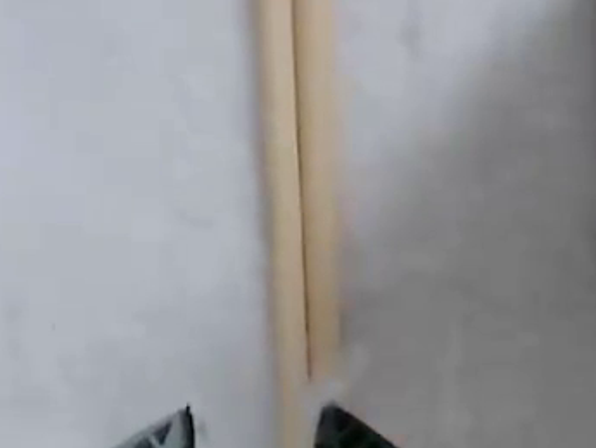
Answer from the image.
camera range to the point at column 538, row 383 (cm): 14.8
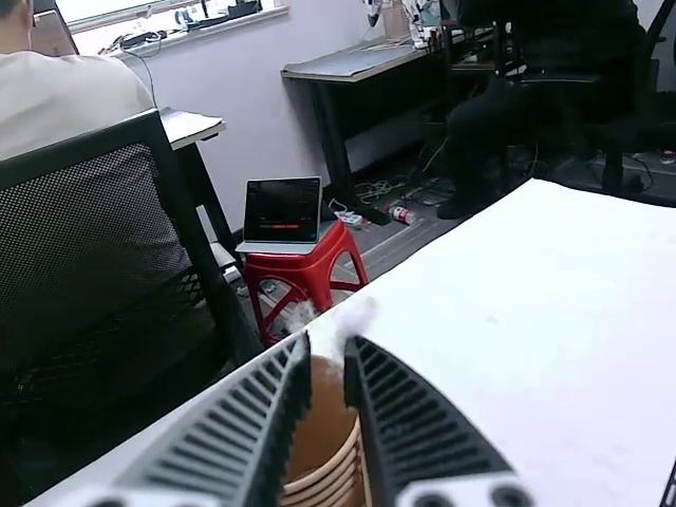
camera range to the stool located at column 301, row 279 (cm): 133.2
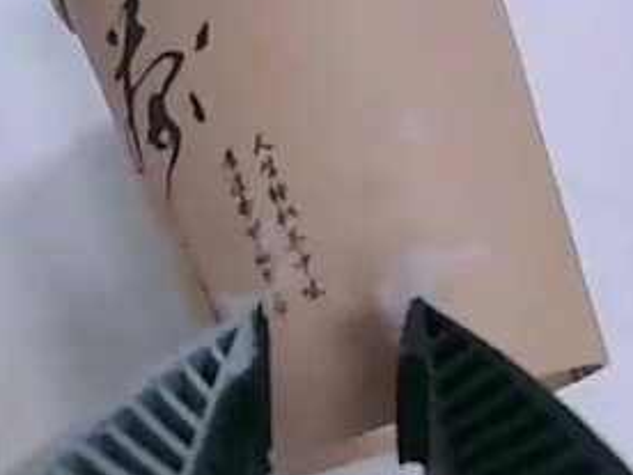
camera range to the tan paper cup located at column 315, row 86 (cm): 14.2
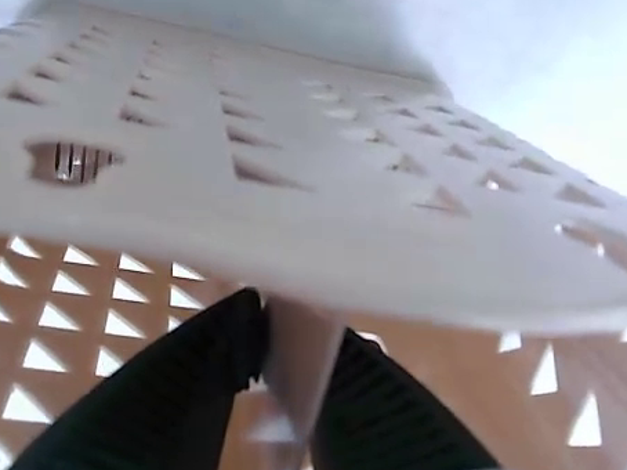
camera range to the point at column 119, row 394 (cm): 9.7
